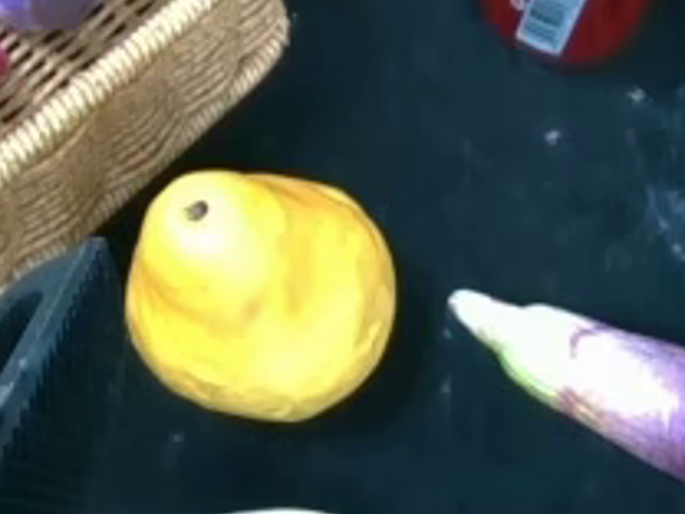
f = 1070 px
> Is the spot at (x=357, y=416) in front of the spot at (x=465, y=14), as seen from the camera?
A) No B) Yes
B
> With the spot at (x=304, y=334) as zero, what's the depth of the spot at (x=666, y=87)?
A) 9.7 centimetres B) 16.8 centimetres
A
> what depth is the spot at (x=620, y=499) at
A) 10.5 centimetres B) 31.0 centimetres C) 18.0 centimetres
B
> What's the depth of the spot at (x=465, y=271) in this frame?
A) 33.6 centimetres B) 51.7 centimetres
A
